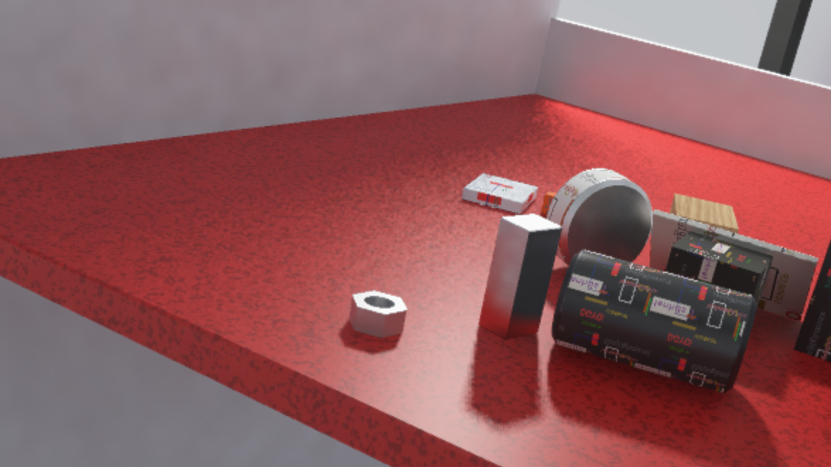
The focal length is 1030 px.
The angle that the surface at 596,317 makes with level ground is 85°.
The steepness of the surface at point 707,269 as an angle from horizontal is 90°.
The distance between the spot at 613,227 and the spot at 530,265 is 175 millimeters.
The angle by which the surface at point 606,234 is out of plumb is 0°.
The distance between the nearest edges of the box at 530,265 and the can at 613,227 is 112 millimeters.
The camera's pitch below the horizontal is 18°.
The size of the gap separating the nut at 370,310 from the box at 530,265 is 58 millimeters.
